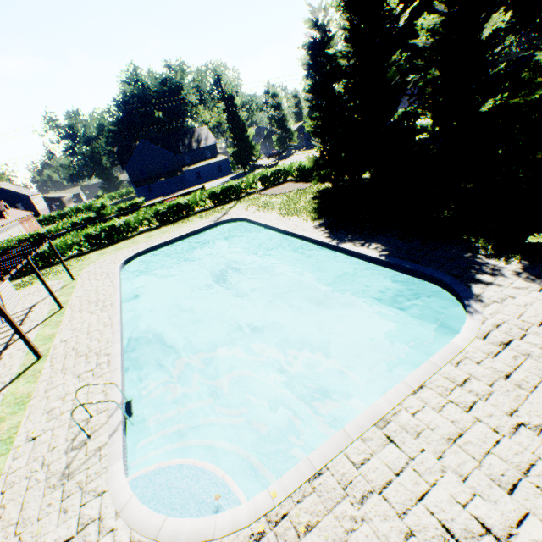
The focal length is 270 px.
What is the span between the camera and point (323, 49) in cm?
1892

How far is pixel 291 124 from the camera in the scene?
70500 mm

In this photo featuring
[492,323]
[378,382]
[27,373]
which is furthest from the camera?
[27,373]

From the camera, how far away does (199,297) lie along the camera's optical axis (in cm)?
1744

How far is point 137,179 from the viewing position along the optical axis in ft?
188

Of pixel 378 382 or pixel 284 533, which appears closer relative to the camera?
pixel 284 533

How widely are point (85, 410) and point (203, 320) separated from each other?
24.5 feet

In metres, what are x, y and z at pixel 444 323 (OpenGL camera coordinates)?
(5.80, -1.77, -9.07)

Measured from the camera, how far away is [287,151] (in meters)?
72.4

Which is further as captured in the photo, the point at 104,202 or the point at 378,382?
the point at 104,202

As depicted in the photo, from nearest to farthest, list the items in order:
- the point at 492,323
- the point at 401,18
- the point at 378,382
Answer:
1. the point at 492,323
2. the point at 378,382
3. the point at 401,18

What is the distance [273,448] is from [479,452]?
12.5ft

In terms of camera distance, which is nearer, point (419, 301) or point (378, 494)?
point (378, 494)

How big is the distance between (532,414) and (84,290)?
63.5 ft

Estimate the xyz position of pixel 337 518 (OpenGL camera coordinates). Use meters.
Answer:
(0.99, -3.69, -4.04)

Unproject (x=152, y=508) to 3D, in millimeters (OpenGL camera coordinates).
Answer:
(-2120, -4263, -4863)

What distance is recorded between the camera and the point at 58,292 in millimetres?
16891

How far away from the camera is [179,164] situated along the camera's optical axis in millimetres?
60312

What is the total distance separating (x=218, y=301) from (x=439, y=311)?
11300 mm

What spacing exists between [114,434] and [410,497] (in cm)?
617

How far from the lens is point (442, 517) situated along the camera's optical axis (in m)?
3.77

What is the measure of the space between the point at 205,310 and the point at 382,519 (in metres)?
12.9

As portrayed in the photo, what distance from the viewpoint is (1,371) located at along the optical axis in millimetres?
10211
